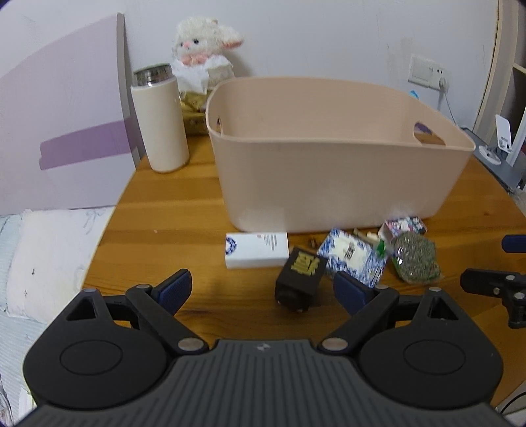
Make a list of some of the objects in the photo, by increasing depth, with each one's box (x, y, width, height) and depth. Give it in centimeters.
beige plastic bin: [206, 78, 269, 154], 17.3 cm
small black box: [275, 247, 52, 64], 18.1 cm
small colorful box: [317, 229, 70, 59], 21.4 cm
white box: [225, 233, 64, 36], 22.6 cm
small colorful box: [378, 216, 49, 26], 23.1 cm
white tumbler: [131, 63, 58, 109], 25.7 cm
white plush sheep: [173, 17, 70, 49], 39.8 cm
white power adapter: [439, 77, 19, 48], 53.0 cm

